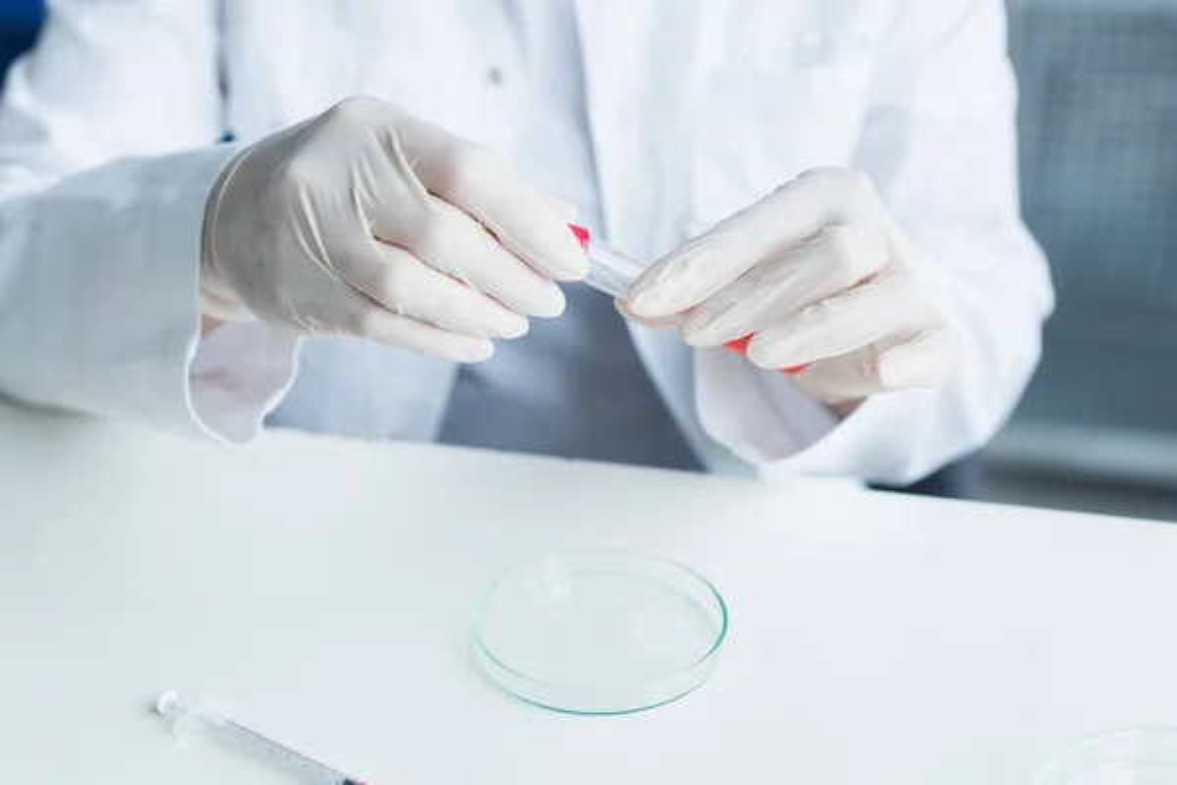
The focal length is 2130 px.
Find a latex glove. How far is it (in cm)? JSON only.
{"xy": [385, 236], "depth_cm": 85.2}
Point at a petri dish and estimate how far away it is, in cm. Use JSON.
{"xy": [601, 632], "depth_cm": 81.8}
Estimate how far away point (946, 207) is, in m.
1.066
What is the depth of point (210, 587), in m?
0.843
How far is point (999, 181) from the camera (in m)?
1.072
